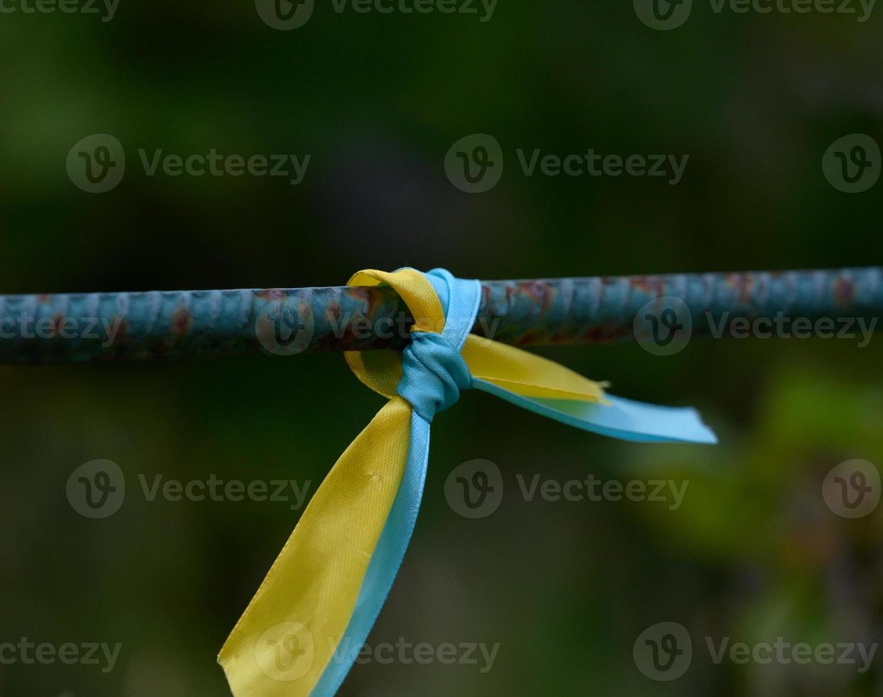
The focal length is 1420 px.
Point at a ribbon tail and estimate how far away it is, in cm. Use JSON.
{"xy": [382, 560], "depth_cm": 30.8}
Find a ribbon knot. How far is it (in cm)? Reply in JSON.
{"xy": [431, 375], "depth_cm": 31.3}
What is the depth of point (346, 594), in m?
0.306
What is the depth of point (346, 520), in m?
0.308
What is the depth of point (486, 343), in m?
0.330
